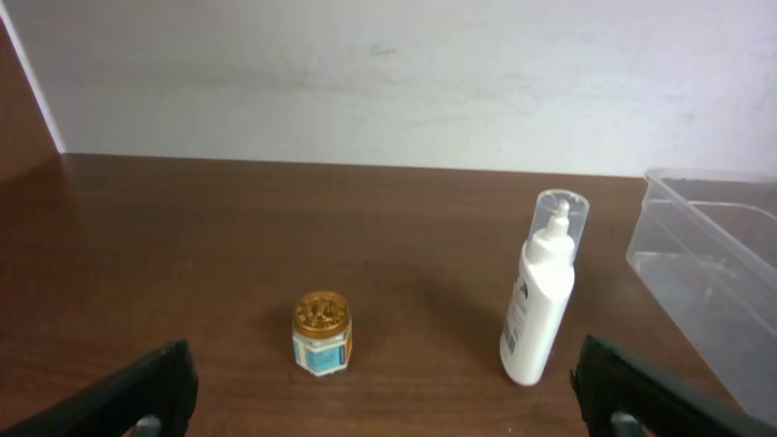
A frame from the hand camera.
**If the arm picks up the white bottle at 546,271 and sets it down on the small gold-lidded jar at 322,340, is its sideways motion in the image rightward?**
No

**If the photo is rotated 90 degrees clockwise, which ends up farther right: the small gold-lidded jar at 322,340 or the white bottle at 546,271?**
The white bottle

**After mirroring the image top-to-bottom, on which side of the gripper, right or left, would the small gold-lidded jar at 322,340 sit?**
Left

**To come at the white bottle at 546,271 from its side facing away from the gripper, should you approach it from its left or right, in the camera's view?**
Right

